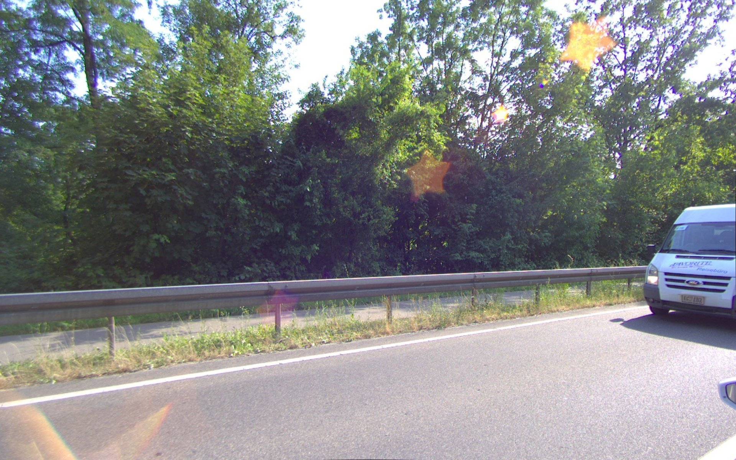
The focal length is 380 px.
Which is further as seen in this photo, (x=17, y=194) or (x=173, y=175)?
(x=17, y=194)

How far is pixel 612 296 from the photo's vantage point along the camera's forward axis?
9.26 m

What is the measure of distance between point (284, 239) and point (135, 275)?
3.40 meters

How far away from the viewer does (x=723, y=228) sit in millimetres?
9186

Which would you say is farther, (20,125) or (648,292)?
(20,125)

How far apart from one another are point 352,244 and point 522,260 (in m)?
6.71

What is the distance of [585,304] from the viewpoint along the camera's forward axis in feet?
27.5

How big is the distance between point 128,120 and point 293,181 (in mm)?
4055

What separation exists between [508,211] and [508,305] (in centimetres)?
621

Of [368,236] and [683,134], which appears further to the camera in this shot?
[683,134]

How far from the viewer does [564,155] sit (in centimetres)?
1389

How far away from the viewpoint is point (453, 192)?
14112mm

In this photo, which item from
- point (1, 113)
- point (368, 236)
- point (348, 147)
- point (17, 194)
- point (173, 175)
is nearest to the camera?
point (173, 175)

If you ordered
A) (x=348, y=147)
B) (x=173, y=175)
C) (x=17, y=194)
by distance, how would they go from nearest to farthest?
(x=173, y=175), (x=348, y=147), (x=17, y=194)

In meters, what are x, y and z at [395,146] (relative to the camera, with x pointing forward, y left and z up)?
(9.70, -0.62, 2.13)

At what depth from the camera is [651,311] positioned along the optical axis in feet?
25.1

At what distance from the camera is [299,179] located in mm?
9852

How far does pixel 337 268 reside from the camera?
1026 centimetres

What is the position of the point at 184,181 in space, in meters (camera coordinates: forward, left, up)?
(7.88, 3.88, 1.04)

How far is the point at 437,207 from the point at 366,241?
17.4ft

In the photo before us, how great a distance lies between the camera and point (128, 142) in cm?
787

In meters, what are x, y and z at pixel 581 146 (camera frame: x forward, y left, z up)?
(14.06, -7.86, 3.09)

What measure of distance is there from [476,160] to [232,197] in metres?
8.79
